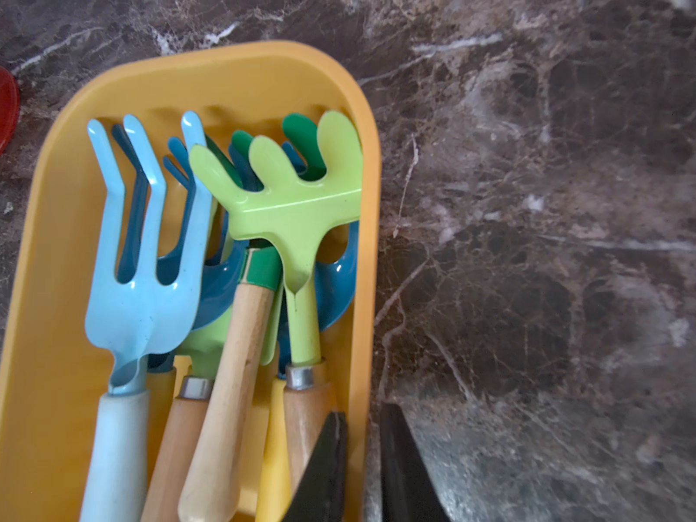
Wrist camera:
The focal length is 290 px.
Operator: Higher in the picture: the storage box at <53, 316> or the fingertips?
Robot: the storage box at <53, 316>
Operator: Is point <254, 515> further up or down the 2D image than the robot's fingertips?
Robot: down
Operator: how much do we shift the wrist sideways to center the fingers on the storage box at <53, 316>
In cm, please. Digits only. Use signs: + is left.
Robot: 14.8
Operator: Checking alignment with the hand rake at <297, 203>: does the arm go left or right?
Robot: left
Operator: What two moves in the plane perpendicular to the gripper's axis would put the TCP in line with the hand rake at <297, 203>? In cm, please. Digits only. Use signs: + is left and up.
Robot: (2.7, 5.0)
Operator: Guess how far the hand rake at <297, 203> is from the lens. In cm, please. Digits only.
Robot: 13.3
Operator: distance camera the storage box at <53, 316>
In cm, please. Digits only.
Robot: 14.3
